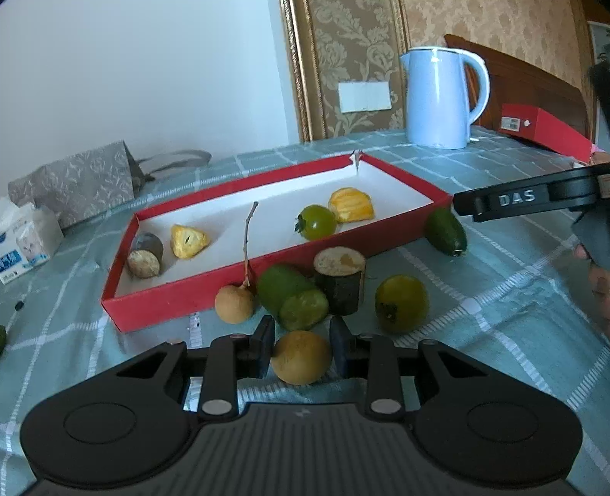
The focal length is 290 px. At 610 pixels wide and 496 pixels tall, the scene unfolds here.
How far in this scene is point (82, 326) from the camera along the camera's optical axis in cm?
19.6

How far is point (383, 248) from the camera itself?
24.1 centimetres

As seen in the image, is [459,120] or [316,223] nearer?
[316,223]

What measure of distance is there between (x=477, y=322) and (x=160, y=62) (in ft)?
2.872

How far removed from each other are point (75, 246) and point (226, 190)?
270mm

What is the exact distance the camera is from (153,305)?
0.185 m

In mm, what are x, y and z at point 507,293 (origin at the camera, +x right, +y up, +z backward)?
(154, -33, -177)

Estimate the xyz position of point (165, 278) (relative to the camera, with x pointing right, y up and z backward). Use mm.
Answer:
(-129, -28, -243)

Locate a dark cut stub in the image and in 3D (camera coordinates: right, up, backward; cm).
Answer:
(339,280), at (2.1, -2.0, -17.4)

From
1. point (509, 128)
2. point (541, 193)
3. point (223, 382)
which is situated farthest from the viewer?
point (509, 128)

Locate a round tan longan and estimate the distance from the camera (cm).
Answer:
(302, 357), 12.6 cm

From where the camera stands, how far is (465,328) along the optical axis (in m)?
0.159

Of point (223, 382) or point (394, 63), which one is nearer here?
point (223, 382)

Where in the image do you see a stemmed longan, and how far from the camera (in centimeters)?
(235, 304), 18.1 centimeters

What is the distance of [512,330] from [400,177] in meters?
0.225

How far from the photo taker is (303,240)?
0.271 meters

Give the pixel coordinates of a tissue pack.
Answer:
(20, 240)

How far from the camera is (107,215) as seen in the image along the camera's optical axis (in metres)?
0.438

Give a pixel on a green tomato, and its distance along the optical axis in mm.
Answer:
(316, 222), 252 mm

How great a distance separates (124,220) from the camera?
40.0 centimetres

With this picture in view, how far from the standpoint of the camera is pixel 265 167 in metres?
0.517

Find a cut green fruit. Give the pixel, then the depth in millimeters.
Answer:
(293, 298), 169 millimeters

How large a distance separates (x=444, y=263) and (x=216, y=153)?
729 millimetres
